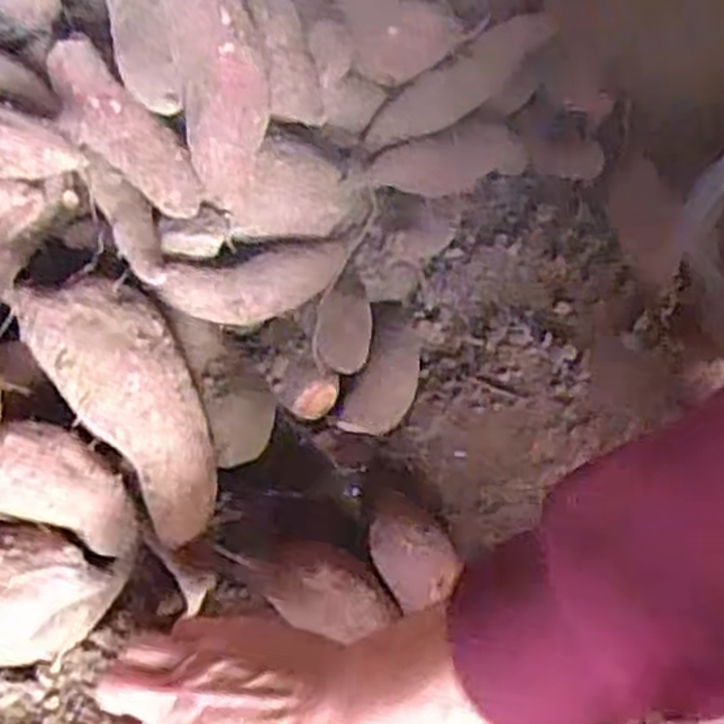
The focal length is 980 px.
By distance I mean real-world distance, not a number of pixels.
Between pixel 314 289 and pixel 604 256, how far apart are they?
0.645 ft

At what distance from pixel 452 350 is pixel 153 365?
0.624 feet

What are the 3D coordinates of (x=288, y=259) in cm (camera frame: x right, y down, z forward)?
(-4.1, -5.7, 54.0)

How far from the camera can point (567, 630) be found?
27.5 cm

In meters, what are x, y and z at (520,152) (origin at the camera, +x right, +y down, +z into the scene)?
(0.106, -0.140, 0.647)

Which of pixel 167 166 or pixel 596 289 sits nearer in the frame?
pixel 167 166

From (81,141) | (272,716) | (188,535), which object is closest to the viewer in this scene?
(272,716)

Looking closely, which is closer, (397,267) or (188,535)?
(188,535)

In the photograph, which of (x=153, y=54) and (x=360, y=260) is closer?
(x=153, y=54)

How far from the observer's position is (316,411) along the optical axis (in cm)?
55.7

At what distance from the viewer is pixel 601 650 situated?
27.2cm

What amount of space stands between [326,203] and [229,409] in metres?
0.128

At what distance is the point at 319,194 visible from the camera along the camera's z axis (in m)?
0.542

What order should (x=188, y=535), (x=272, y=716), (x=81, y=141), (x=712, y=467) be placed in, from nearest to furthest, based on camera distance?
(x=712, y=467)
(x=272, y=716)
(x=188, y=535)
(x=81, y=141)

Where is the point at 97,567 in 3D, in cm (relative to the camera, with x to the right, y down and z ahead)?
(-13.2, 10.3, 49.1)

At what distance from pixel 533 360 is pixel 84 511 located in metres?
0.269

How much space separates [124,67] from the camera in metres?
0.528

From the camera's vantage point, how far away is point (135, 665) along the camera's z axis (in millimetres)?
409

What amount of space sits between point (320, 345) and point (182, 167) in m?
0.122

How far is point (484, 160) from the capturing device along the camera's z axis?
0.617 meters

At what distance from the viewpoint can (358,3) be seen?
0.575 m

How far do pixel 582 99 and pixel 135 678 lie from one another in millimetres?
451

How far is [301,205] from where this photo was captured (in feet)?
1.761
